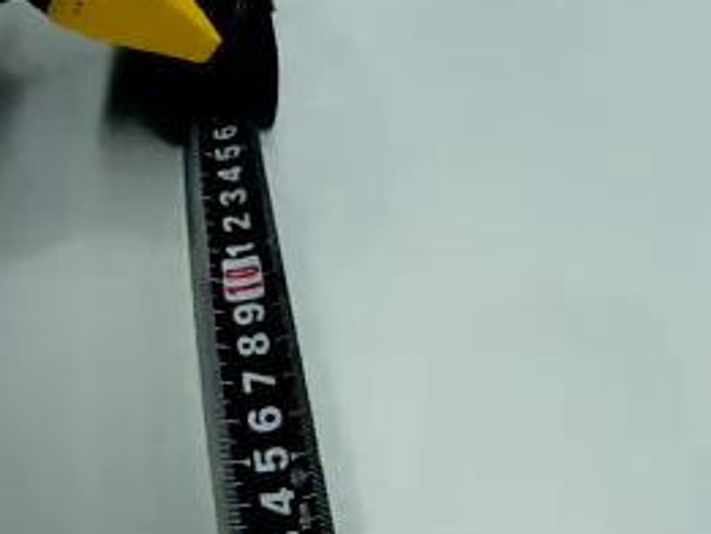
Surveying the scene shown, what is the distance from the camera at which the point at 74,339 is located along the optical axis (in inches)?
6.18

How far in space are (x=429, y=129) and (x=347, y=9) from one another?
83mm

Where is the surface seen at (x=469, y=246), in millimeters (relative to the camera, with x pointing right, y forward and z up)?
(35, 176, 7)

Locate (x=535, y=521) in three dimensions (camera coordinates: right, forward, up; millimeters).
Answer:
(47, 132, -63)

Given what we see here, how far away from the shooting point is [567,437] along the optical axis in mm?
144

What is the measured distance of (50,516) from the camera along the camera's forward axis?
0.129 m

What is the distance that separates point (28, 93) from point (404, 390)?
20.5cm

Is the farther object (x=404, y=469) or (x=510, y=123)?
(x=510, y=123)

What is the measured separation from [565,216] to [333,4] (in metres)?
0.143

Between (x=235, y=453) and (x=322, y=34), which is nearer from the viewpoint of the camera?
(x=235, y=453)

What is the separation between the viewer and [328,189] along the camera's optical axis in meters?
0.186

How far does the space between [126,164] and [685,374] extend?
0.652 ft

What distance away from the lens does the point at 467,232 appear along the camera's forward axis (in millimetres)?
178

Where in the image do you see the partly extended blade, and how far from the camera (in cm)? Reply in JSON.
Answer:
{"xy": [257, 366], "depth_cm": 12.6}

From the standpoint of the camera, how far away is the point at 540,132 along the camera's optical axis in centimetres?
20.4

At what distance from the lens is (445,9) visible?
0.246 meters

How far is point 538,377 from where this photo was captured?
6.04 inches

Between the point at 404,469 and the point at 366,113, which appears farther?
the point at 366,113
